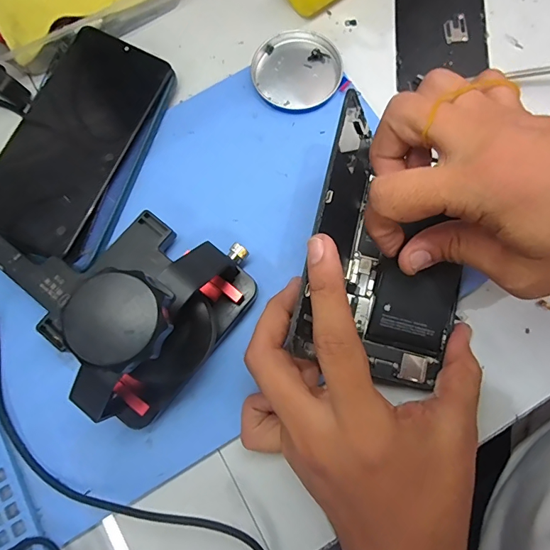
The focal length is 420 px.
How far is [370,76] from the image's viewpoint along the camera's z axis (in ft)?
1.004

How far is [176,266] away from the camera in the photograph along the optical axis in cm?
20.7

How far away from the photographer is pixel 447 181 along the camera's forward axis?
0.175 meters

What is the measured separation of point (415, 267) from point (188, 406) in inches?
6.22

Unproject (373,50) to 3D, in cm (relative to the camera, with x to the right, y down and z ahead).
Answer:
(7.6, -17.2, 31.2)

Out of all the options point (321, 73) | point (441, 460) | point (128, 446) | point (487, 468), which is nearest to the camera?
point (441, 460)

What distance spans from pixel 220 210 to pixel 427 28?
214 mm

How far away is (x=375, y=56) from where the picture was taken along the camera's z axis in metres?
0.311

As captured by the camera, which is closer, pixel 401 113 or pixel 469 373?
pixel 401 113

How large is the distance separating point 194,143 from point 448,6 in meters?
0.224

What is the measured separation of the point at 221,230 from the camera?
28.1 cm

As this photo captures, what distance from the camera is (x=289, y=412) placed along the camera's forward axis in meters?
0.202

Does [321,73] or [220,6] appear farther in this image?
[220,6]

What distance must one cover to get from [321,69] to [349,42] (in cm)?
3.8

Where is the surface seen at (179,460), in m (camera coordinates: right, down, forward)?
(-0.056, 0.109, 0.253)

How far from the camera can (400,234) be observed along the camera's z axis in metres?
0.215

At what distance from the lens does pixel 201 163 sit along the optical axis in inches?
11.58

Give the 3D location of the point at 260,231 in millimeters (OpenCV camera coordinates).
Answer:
(-10, -30, 281)

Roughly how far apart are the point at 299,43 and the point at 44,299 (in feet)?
0.817

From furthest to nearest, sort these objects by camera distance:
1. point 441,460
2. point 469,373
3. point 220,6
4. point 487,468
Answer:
1. point 487,468
2. point 220,6
3. point 469,373
4. point 441,460

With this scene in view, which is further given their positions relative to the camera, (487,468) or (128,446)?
(487,468)

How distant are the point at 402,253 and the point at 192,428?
16.1 centimetres

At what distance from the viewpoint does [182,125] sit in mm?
302
